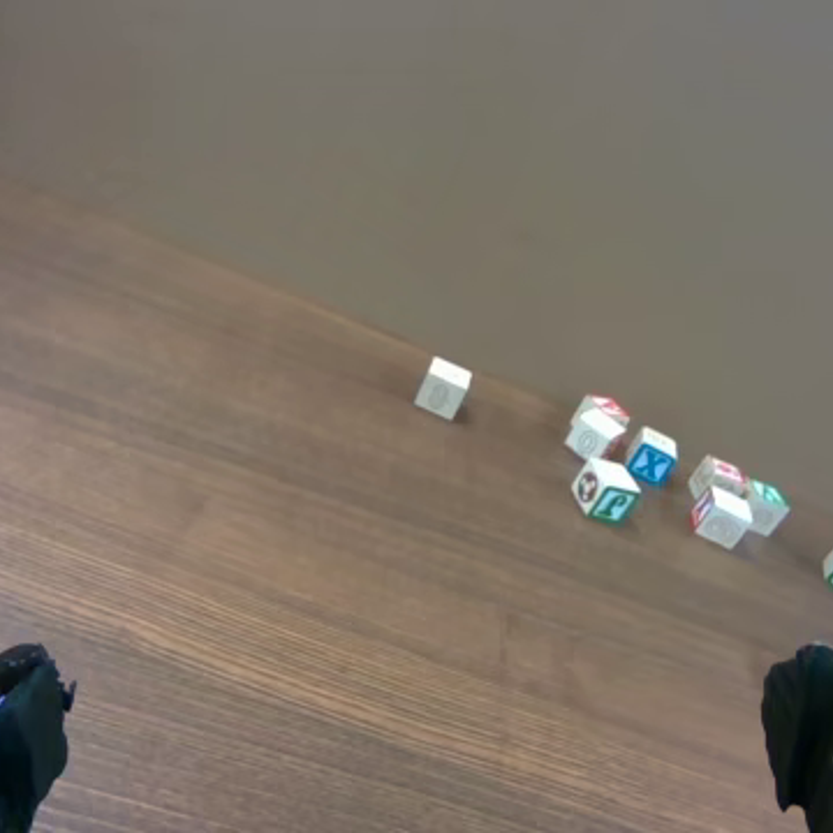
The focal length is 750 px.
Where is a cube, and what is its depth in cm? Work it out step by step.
Location: (607, 494)
Endpoints: (576, 476), (634, 505)
Size in pixels = sqrt((634 - 576)^2 + (505 - 476)^2) = 65 px
True size ≈ 4.3 cm
Depth = focal length * true size / size in pixels = 750 * 4.3 / 65 = 49.6 cm
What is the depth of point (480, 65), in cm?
52.5
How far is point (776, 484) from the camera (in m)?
0.675
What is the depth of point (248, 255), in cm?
60.4
